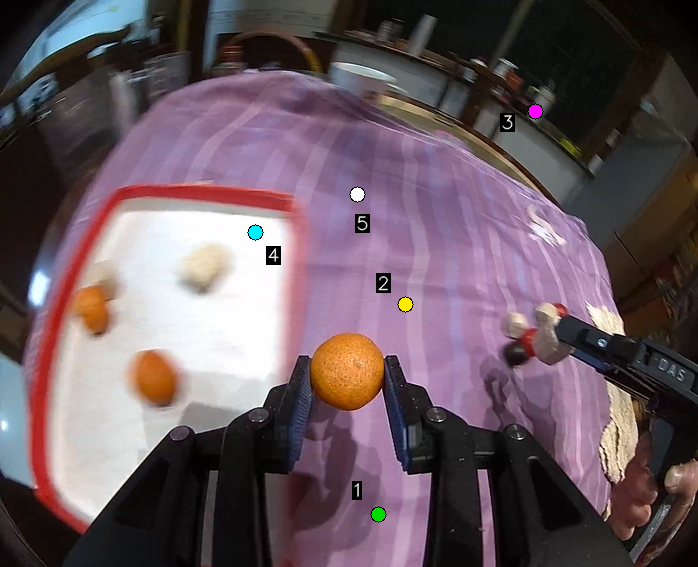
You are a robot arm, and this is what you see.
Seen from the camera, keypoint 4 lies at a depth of 232 millimetres.
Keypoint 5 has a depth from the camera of 293 millimetres.
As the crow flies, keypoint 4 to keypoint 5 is 127 millimetres.
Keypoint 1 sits 140 millimetres from the camera.
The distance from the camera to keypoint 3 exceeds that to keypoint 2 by 778 millimetres.
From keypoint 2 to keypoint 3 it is 1705 millimetres.
